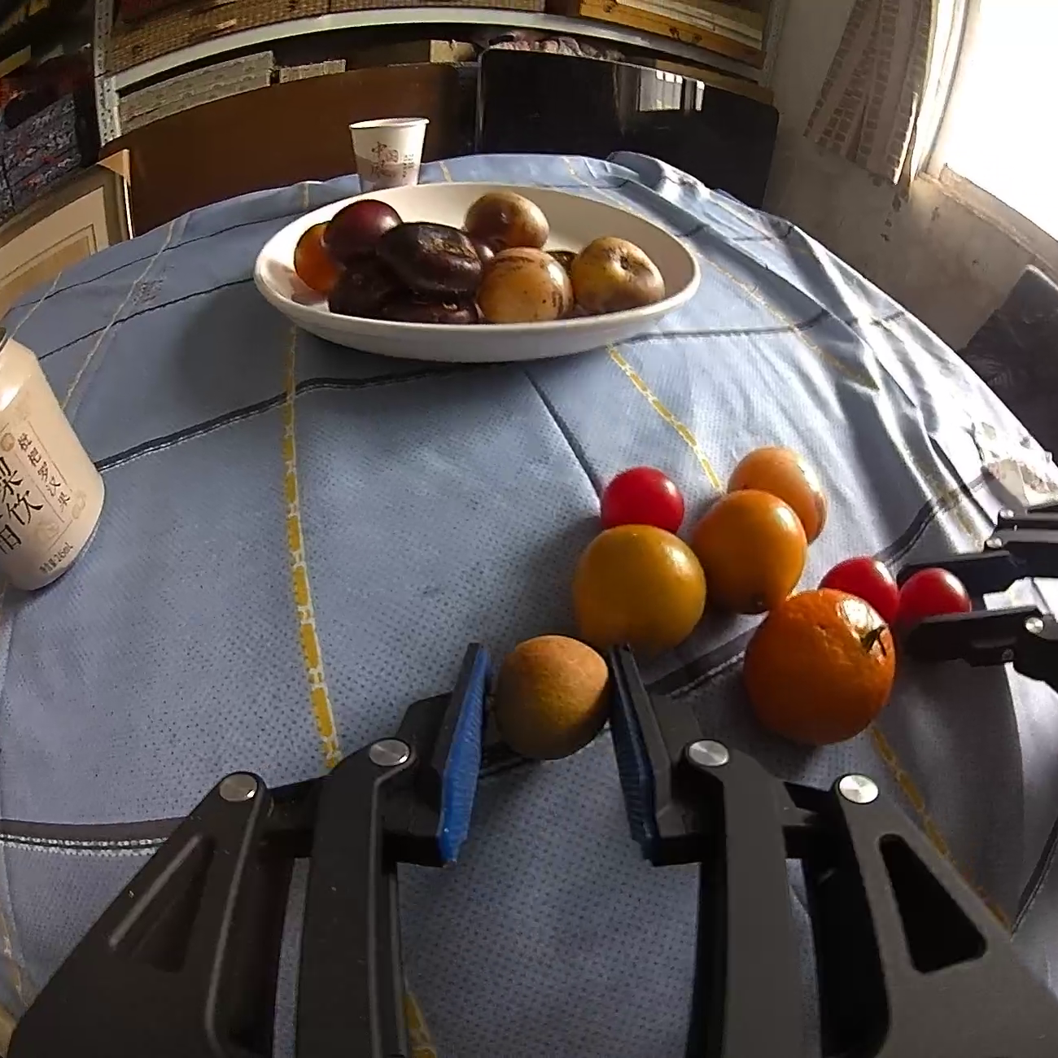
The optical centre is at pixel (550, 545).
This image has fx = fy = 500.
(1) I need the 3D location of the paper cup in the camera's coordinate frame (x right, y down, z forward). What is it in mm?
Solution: [-139, -341, 330]
